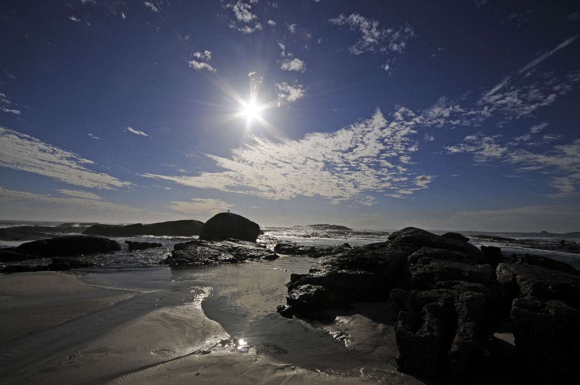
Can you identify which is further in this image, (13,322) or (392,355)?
(13,322)

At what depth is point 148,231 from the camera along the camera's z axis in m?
39.8

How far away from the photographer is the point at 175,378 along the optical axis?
3.31 meters

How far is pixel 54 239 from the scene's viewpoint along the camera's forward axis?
15.6m

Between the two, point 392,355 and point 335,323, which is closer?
point 392,355

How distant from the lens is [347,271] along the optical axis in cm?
732

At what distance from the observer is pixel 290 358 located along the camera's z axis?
4043mm

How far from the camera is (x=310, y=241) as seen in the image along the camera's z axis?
31.9m

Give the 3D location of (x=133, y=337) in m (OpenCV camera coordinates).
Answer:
(-2.96, 2.73, 4.49)

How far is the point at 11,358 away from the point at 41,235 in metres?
34.1

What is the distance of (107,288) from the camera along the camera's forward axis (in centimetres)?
794

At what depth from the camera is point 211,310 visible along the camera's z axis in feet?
20.1

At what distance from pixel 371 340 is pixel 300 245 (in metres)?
15.8

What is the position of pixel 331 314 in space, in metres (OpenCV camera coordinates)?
(1.05, 3.11, 6.04)

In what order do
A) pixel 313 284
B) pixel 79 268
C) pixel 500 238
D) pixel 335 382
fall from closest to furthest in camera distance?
pixel 335 382 → pixel 313 284 → pixel 79 268 → pixel 500 238

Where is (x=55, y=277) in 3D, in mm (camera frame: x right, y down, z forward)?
(-9142, 3316, 9289)

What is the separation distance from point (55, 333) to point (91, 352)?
146cm

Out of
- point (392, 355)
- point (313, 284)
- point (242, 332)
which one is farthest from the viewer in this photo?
point (313, 284)

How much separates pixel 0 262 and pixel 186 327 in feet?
47.2

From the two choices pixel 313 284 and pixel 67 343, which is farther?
pixel 313 284

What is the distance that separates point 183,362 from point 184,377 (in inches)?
17.0

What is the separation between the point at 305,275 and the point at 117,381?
628 cm

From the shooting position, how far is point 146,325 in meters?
5.03
